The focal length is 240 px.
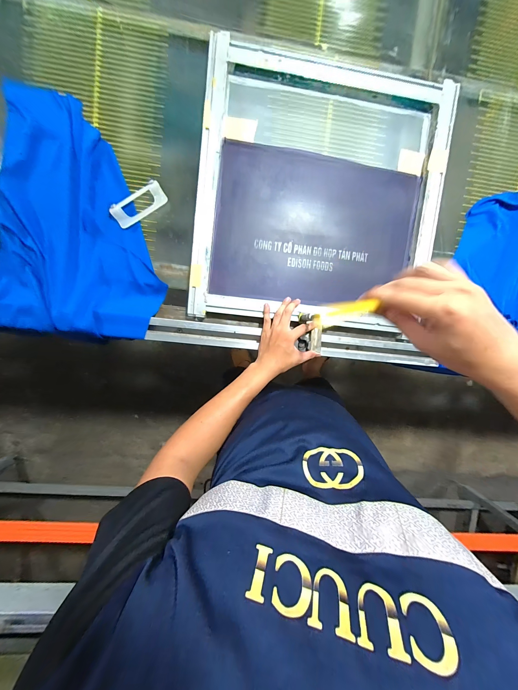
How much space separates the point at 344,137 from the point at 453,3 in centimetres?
41.1

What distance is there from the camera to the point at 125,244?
51.8 cm

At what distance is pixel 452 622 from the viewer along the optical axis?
0.519ft

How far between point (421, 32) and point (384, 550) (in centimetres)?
102.1

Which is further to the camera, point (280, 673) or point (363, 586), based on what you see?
point (363, 586)

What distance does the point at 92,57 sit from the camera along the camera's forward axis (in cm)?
48.9

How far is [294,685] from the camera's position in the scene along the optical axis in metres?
0.137

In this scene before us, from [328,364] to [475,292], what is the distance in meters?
1.186

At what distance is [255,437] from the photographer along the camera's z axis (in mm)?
344

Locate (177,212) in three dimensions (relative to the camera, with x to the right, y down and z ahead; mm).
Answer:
(-183, -298, 532)

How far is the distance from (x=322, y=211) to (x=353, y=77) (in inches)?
11.33

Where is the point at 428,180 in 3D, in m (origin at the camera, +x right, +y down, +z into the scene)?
(0.392, -0.382, 0.550)

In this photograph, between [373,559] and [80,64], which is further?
[80,64]

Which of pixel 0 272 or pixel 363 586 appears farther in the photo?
pixel 0 272

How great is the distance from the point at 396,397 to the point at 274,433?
1186mm

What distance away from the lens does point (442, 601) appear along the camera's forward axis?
0.167m

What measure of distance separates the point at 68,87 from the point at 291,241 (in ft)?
1.784

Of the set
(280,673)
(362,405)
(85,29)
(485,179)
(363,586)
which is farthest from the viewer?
(362,405)

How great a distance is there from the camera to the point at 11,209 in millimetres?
494

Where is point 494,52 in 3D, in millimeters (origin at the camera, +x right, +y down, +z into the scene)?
(565, -705, 571)

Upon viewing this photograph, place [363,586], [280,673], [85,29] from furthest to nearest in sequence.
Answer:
[85,29] > [363,586] > [280,673]

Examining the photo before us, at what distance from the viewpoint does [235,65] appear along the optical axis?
49.6 centimetres

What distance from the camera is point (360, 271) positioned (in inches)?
22.99
